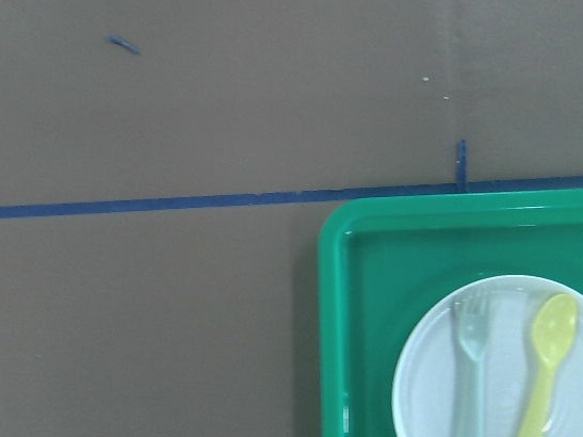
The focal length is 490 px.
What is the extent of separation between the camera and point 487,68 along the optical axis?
0.420 meters

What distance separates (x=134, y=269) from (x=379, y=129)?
9.07 inches

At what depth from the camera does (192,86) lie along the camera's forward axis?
15.99 inches

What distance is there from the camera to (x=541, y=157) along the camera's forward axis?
0.417 meters

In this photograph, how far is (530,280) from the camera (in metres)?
0.388

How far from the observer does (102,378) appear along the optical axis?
38.8 cm

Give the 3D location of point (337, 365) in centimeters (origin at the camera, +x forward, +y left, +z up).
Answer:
(36.3, -3.3, -10.7)

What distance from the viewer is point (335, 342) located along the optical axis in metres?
0.365

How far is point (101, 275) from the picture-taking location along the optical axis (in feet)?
1.288

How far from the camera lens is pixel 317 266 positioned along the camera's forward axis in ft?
1.319

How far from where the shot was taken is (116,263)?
394mm

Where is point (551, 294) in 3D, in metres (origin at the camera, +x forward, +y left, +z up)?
(0.393, -0.203, -0.060)

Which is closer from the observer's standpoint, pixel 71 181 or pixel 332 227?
pixel 332 227

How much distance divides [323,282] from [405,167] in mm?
122

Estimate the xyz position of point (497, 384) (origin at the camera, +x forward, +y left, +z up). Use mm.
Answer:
(394, -161, -130)

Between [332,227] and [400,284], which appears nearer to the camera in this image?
[332,227]

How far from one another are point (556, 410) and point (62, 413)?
0.389 m

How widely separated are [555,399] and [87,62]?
1.519ft

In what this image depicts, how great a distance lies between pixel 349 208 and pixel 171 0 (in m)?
0.229

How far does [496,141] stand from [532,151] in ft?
0.103

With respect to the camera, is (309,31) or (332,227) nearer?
(332,227)
